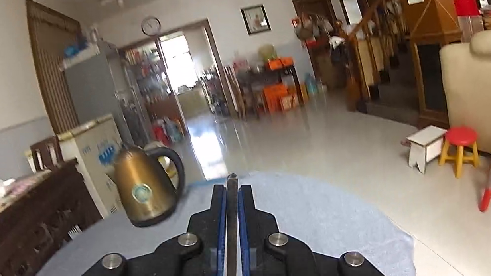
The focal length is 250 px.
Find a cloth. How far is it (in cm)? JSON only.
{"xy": [336, 223], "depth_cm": 42.8}
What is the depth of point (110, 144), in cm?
224.2
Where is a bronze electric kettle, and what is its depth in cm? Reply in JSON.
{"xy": [148, 194], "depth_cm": 61.2}
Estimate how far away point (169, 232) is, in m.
0.573
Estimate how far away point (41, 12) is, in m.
2.176
